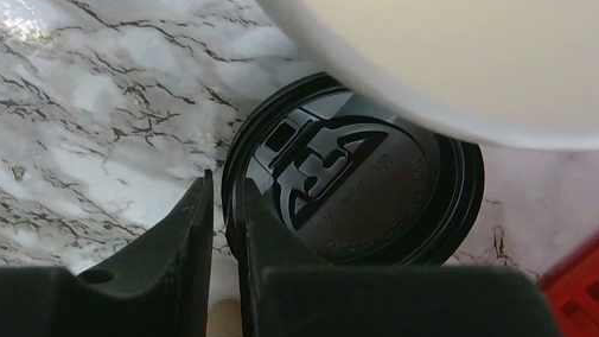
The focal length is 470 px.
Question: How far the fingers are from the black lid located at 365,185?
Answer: 0.055 m

